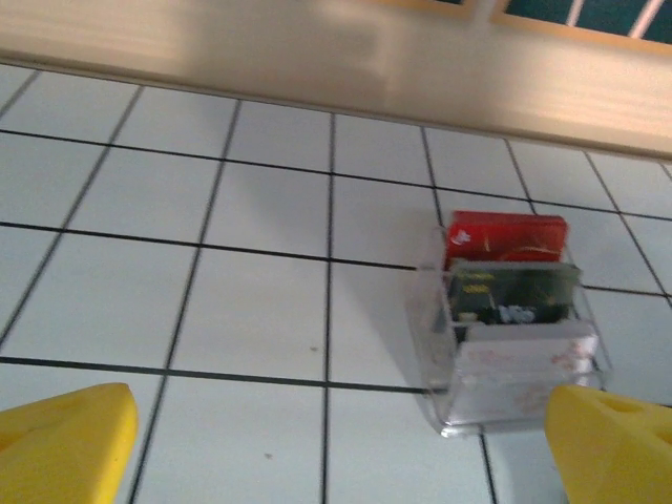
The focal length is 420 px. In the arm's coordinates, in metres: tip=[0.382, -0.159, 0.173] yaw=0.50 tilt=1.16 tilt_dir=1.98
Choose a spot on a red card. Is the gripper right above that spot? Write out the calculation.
Red card: at (479, 235)
Going straight down, the gripper lands: below the picture
Error right in the picture ≈ 0.110 m
Error up in the picture ≈ 0.145 m
Picture right, in the arm's axes = (cos(yaw), sin(yaw)) = (cos(0.50), sin(0.50)) = (0.878, 0.479)
Picture up, in the arm's axes = (-sin(yaw), cos(yaw)) = (-0.479, 0.878)
Move = error right × picture right + error up × picture up = 0.110 × (0.878, 0.479) + 0.145 × (-0.479, 0.878) = (0.027, 0.180) m
Goal = tip + move = (0.382, -0.159) + (0.027, 0.180) = (0.409, 0.021) m
Distance to move = √(0.027² + 0.180²) = 0.182 m
Lined up (within 0.02 m)? 0.182 ≥ 0.02, so no
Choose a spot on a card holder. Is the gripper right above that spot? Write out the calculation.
Card holder: at (490, 377)
Going straight down, the gripper lands: below the picture
Error right in the picture ≈ 0.116 m
Error up in the picture ≈ 0.066 m
Picture right, in the arm's axes = (cos(yaw), sin(yaw)) = (cos(0.50), sin(0.50)) = (0.878, 0.479)
Picture up, in the arm's axes = (-sin(yaw), cos(yaw)) = (-0.479, 0.878)
Move = error right × picture right + error up × picture up = 0.116 × (0.878, 0.479) + 0.066 × (-0.479, 0.878) = (0.070, 0.114) m
Goal = tip + move = (0.382, -0.159) + (0.070, 0.114) = (0.452, -0.045) m
Distance to move = √(0.070² + 0.114²) = 0.134 m
Lined up (within 0.02 m)? 0.134 ≥ 0.02, so no
